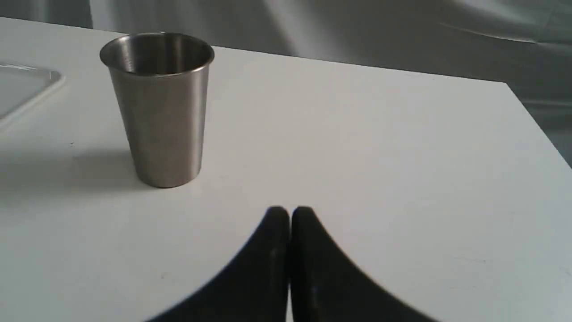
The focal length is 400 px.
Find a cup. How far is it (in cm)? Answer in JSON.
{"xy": [161, 111], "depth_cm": 32.0}
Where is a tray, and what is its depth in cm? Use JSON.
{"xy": [27, 84], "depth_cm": 49.1}
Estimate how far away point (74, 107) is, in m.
0.465
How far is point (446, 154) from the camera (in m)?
0.488
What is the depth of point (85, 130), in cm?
43.1
